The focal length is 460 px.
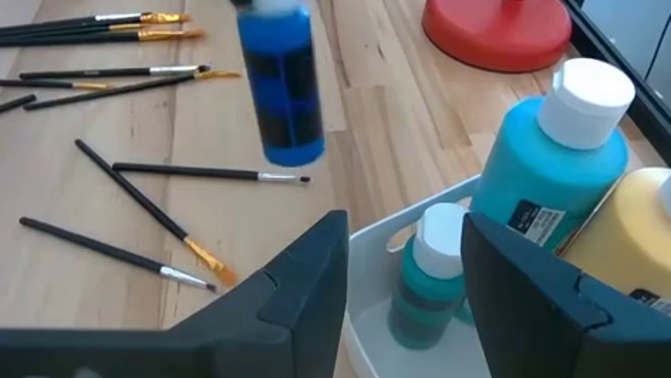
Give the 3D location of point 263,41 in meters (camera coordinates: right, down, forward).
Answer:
(-0.031, -0.064, 0.201)

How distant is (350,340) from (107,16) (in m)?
0.40

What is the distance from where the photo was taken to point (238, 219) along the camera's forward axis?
0.32m

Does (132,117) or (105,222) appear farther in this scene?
(132,117)

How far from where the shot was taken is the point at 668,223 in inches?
5.66

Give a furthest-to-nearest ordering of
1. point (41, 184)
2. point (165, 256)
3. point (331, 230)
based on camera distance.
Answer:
point (41, 184) → point (165, 256) → point (331, 230)

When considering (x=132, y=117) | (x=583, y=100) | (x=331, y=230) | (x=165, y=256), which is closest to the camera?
(x=331, y=230)

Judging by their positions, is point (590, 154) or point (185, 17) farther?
point (185, 17)

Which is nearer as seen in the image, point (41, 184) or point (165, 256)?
point (165, 256)

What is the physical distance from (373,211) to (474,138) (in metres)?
0.11

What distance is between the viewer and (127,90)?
0.39m

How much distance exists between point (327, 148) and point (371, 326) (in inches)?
5.67

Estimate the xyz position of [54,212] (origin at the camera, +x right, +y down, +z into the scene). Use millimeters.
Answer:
(-184, 15, 317)

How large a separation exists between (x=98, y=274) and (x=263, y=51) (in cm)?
18.0

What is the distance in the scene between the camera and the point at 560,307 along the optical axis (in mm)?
62

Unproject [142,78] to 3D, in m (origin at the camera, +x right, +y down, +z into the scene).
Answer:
(-0.163, -0.094, 0.403)

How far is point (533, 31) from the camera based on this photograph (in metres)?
0.42

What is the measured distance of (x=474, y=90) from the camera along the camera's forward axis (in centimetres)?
40.3

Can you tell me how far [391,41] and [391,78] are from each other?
0.06 m

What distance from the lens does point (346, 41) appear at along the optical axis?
0.44 metres

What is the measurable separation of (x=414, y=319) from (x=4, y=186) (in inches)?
11.44

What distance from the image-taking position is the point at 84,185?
0.33m

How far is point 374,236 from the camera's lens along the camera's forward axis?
0.733ft
